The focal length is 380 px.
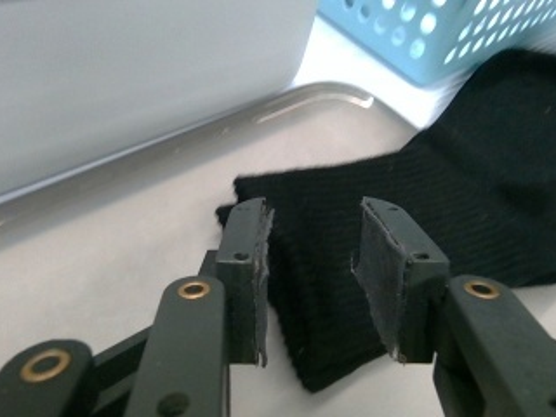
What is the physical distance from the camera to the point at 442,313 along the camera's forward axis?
70mm

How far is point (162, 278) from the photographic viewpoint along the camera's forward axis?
137mm

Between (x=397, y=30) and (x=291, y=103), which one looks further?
(x=397, y=30)

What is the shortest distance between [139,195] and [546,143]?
217 mm

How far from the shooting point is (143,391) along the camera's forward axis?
4.7 centimetres

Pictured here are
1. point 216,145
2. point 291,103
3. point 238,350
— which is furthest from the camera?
point 291,103

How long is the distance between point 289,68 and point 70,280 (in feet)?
0.470

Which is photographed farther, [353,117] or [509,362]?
[353,117]

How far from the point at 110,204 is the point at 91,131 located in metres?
0.030

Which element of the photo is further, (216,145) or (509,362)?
(216,145)

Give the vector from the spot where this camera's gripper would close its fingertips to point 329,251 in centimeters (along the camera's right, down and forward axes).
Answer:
(1.0, 1.0, 3.0)

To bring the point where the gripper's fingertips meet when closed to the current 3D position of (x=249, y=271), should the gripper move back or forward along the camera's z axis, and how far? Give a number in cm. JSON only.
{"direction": "back", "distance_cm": 3.9}

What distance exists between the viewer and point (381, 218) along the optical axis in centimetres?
9.0

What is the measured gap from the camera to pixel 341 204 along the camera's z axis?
0.538 ft

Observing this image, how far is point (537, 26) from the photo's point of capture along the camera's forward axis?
0.280 meters

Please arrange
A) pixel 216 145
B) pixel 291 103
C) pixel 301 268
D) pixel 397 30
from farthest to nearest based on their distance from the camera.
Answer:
1. pixel 397 30
2. pixel 291 103
3. pixel 216 145
4. pixel 301 268

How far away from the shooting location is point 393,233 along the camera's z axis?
82 mm

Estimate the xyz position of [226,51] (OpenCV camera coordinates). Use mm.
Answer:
(-22, -67, 160)

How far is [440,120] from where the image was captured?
20.9cm

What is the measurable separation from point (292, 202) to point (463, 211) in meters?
0.078

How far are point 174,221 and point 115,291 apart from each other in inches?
1.38

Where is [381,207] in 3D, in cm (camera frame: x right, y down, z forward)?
(2.6, 0.0, 9.4)

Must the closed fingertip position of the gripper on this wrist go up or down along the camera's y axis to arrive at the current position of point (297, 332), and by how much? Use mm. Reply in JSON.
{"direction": "down", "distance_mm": 33}

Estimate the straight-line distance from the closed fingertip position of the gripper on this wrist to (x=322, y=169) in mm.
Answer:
67

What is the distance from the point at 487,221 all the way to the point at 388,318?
11.2 cm

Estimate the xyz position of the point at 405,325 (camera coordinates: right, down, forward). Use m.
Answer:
(0.026, 0.024, 0.076)

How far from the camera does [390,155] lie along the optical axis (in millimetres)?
186
